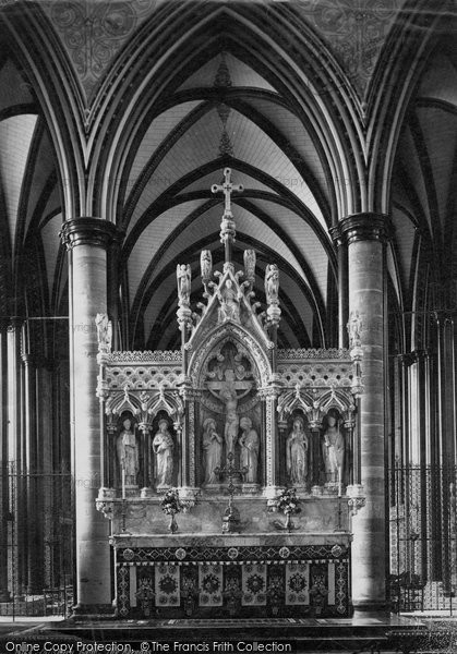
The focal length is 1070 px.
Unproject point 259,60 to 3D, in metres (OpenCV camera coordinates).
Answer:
(0.52, -4.57, 18.31)

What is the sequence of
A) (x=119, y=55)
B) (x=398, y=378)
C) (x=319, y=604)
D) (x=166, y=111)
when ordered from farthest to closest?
(x=398, y=378) > (x=166, y=111) > (x=119, y=55) > (x=319, y=604)

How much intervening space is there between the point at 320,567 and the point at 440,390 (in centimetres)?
969

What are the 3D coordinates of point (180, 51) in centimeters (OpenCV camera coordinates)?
(-78, -448, 1736)

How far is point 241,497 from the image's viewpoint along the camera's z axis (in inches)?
571

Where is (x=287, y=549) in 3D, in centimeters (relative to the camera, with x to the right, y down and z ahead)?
(79, 298, 1425)

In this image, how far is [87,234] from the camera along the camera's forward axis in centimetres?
1670

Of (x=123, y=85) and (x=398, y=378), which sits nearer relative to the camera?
(x=123, y=85)

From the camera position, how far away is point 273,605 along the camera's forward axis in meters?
14.2

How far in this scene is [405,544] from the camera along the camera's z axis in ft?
83.3

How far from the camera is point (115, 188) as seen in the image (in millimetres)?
17000

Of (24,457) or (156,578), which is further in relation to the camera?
(24,457)

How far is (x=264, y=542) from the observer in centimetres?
1430

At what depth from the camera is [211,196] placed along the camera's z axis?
84.1 feet

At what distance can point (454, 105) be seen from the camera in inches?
741

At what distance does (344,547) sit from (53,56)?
28.4ft

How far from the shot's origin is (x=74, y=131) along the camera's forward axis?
16859 millimetres

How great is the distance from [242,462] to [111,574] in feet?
10.3

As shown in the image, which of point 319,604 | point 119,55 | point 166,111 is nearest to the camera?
point 319,604

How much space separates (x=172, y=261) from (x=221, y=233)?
13.5 metres

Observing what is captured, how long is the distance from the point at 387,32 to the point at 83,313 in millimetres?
6468

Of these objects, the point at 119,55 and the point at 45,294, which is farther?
the point at 45,294

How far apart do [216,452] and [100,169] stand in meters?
5.16
